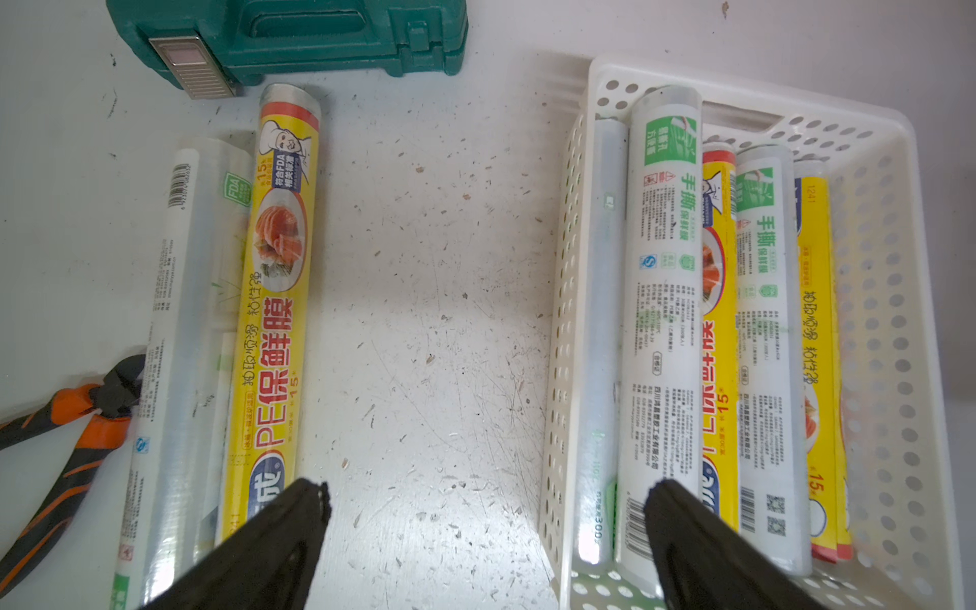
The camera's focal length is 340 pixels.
Input: Does pointing the jaws straight at the tool case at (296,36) require an upward or a downward shift in the gripper camera image?
Output: up
Input: Please say distance from gripper finger tip until the silver roll at (179,316). (Unit: centimetres) Leave out the unit.
Output: 22.6
Input: whats the distance gripper tips -> the pliers
(Unit: centimetres) Leave out the unit.
Output: 28.4
Input: Left or right: where is the tool case relative to the jaws?
Output: left
Input: For the yellow roll at (275,291), what's the left/right correction for the gripper, in centimetres?
Output: left by 14.1
Input: Camera distance of the tool case, in centimetres? Leave out the unit.
Output: 27.6
